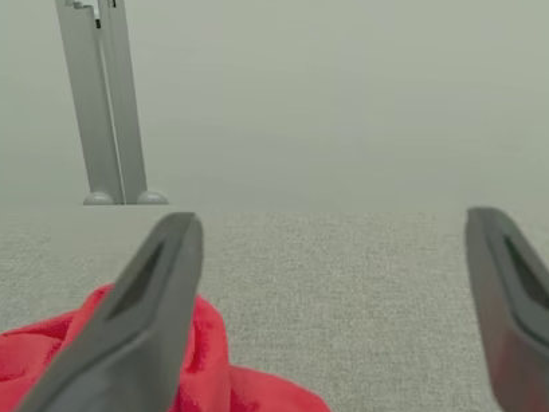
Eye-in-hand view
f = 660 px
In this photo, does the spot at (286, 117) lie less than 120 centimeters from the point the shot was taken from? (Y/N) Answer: Y.
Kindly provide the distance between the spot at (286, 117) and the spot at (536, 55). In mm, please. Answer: 293 millimeters or so.
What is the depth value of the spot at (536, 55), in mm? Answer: It's about 728 millimeters away.
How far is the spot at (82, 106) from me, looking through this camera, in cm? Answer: 79.9 centimeters, roughly.
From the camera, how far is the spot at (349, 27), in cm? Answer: About 73.1 centimeters from the camera.
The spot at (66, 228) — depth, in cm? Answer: Looks like 47.8 centimeters.
